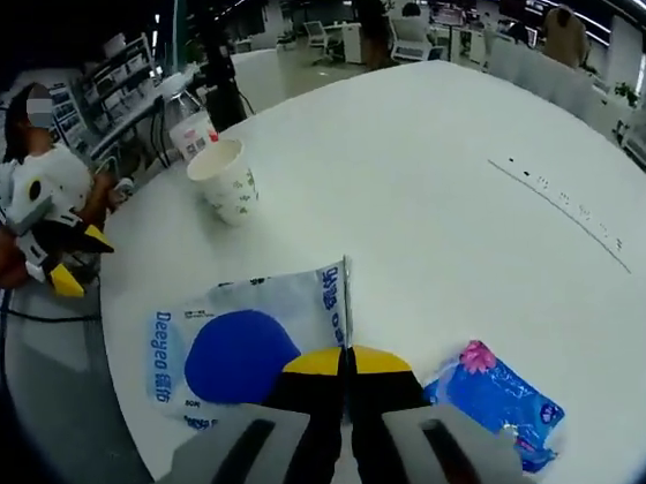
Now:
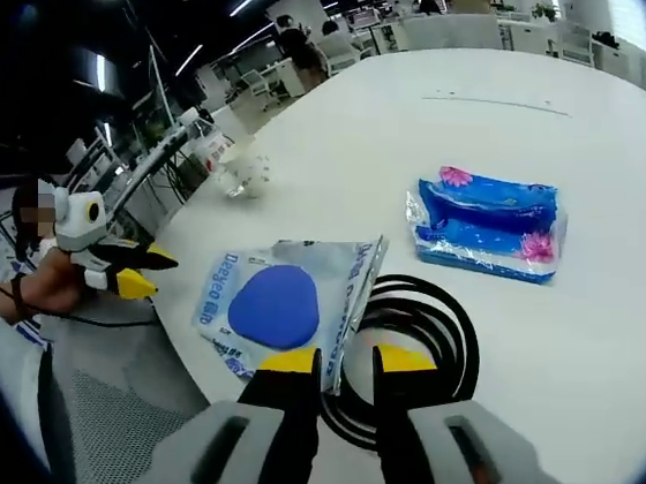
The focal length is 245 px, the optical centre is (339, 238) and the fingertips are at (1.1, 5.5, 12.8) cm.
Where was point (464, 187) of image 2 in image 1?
[478, 377]
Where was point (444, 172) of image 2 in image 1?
[470, 349]
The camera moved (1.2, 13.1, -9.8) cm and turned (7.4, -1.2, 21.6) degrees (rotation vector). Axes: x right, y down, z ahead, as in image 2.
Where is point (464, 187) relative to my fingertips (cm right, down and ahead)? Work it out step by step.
In image 1: (478, 377)
Lens distortion: too large to triangulate
Depth ~ 21.5 cm
Right of the camera ~ 12.3 cm
Down from the camera ~ -5.0 cm
Offset = (right, down, depth) - fingertips = (12.3, -5.0, 21.5) - (1.1, 5.5, 12.8) = (11.2, -10.5, 8.7) cm
Between the fingers? no
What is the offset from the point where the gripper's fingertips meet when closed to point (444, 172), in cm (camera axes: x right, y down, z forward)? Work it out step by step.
In image 1: (470, 349)
Lens distortion: too large to triangulate
Depth ~ 23.0 cm
Right of the camera ~ 10.9 cm
Down from the camera ~ -6.9 cm
Offset = (right, down, depth) - fingertips = (10.9, -6.9, 23.0) - (1.1, 5.5, 12.8) = (9.8, -12.4, 10.2) cm
Between the fingers? no
